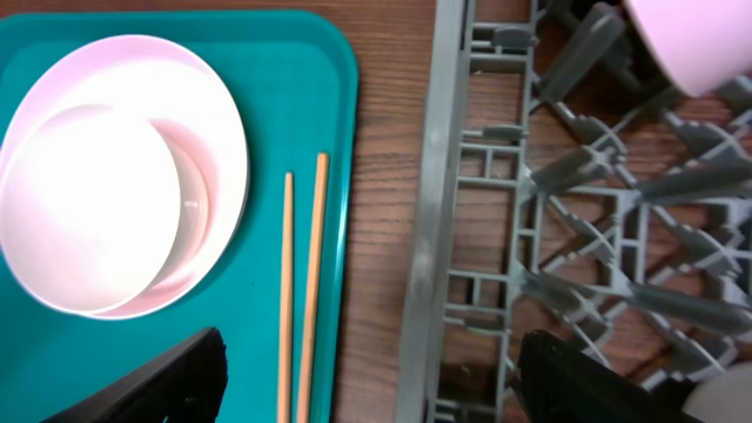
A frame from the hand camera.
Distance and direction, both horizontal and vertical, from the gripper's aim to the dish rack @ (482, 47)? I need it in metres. Aiming the tool tip at the dish rack @ (482, 47) without moving forward requires 0.062 m to the right and 0.065 m up.
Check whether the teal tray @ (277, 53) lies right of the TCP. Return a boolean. false
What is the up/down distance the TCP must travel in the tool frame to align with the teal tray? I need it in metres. In the gripper frame, the vertical correction needed to align with the teal tray is 0.061 m up.
